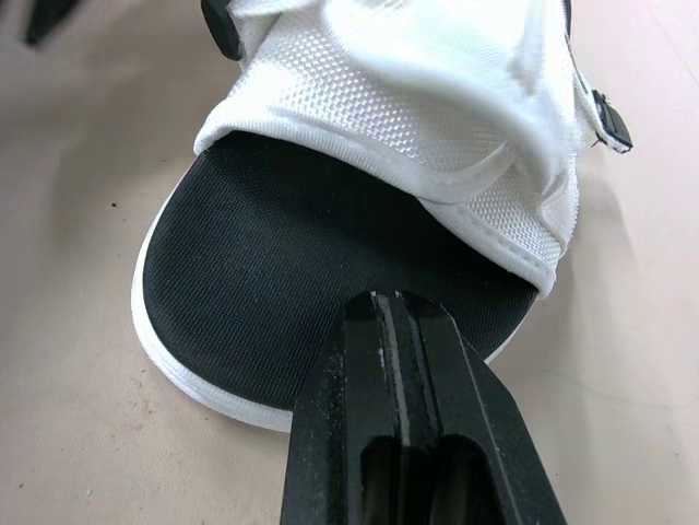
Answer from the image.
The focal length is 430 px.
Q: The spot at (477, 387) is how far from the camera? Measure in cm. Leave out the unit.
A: 6.3
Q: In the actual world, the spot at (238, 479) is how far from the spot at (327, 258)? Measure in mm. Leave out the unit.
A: 56
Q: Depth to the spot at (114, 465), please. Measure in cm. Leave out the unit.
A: 9.7
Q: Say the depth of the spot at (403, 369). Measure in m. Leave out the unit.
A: 0.064
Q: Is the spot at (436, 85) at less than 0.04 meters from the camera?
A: No
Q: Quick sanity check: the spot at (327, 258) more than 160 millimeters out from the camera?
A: No
